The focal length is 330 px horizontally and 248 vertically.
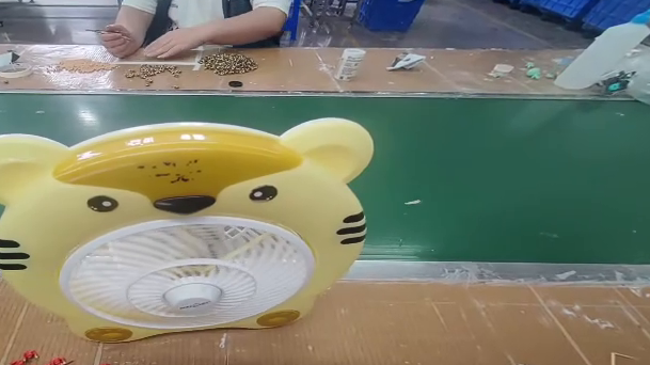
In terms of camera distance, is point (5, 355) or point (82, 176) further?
point (5, 355)

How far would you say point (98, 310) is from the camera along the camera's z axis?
0.662 feet

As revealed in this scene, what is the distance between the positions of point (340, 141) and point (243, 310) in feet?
0.630

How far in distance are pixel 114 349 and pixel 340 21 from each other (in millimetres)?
4173

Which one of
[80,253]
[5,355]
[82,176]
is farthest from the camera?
[5,355]

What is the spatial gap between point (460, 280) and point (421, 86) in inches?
27.78

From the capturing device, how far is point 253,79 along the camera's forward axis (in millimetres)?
923

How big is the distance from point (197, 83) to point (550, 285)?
0.836 metres

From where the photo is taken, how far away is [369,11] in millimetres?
3913

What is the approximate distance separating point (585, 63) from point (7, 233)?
129.5cm

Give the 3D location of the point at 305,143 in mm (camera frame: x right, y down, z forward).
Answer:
(-11, -25, 183)

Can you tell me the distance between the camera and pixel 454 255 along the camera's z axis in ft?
7.496

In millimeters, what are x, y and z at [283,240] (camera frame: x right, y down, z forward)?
(-24, 48, 216)

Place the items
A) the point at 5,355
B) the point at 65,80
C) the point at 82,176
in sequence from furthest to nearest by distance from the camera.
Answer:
the point at 65,80 > the point at 5,355 > the point at 82,176

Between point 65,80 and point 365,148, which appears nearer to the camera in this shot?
point 365,148

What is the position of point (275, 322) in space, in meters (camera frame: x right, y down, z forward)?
(-0.042, 0.181, 0.310)

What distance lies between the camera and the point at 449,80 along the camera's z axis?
1.102 metres

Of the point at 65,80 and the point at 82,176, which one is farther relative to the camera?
the point at 65,80

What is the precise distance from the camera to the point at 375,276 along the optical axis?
457 millimetres

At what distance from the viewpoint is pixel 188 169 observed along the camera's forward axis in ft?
0.483

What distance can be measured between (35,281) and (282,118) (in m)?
1.012

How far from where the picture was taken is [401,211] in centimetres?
209.0

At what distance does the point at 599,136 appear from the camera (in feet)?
4.557
